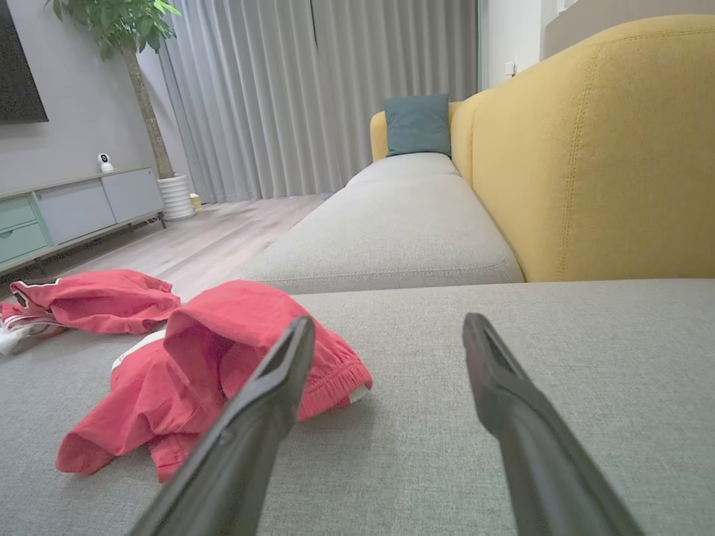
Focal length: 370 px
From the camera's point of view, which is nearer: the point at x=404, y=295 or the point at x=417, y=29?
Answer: The point at x=404, y=295
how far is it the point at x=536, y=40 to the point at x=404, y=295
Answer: ~1.74m
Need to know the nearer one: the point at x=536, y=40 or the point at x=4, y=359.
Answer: The point at x=4, y=359
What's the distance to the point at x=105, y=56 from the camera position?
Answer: ~3.06m
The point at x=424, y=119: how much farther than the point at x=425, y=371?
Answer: ~2.39m
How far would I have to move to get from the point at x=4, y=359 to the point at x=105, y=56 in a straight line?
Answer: ~3.51m
